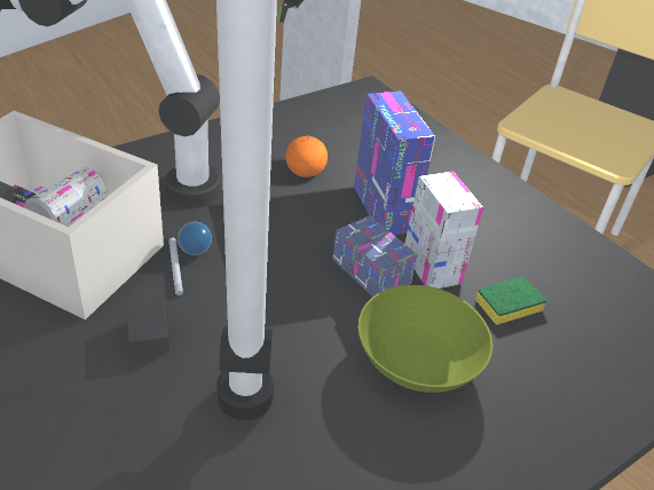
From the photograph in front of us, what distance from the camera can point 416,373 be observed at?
1.032 m

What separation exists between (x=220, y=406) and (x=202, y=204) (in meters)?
0.447

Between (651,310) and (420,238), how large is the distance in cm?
39.8

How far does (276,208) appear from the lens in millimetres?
1299

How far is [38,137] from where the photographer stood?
1.160m

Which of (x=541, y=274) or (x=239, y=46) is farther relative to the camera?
(x=541, y=274)

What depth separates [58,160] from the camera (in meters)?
1.170

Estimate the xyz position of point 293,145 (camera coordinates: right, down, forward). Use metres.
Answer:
(-0.064, -0.192, 1.342)

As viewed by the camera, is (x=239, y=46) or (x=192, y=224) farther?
(x=192, y=224)

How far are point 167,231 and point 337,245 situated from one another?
0.303 m

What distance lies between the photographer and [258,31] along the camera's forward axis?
51.4cm

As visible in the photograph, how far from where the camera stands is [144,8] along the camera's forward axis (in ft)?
3.499

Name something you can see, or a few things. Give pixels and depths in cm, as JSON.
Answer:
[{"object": "sponge", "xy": [510, 300], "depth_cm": 113.4}, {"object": "can", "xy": [70, 197], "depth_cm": 104.6}, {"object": "marker", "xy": [175, 266], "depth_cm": 114.3}, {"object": "box", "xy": [373, 255], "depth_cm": 112.2}]

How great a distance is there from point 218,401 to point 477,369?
1.197 ft

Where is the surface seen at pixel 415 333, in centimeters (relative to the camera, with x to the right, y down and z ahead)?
(13.5, 13.6, 108.9)

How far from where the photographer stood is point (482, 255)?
125.0cm

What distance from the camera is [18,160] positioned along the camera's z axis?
1.204 meters
